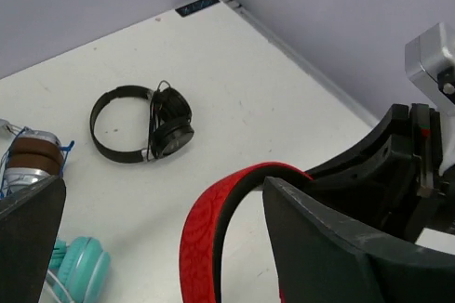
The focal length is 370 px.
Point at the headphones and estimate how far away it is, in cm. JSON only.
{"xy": [170, 131], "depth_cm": 56.3}
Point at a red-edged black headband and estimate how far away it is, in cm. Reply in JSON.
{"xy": [207, 219], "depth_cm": 24.0}
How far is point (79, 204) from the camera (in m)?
0.558
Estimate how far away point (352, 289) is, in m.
0.073
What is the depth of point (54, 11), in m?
0.650
